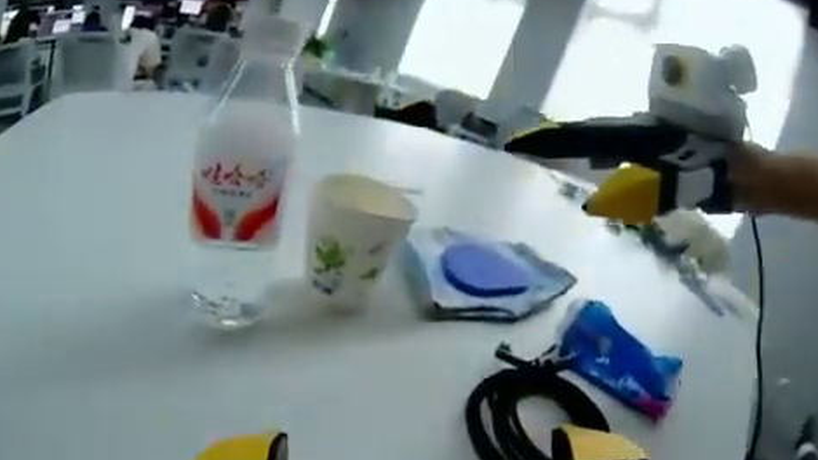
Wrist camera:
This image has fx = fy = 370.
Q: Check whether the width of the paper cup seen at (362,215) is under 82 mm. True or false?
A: True.
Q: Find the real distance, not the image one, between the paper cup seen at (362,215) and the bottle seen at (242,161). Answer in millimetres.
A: ~81 mm
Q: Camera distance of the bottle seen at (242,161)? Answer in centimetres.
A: Around 15.4 cm.
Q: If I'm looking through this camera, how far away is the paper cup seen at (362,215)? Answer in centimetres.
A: Approximately 21.5 cm.
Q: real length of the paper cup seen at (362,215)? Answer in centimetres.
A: My estimate is 9.0 cm.
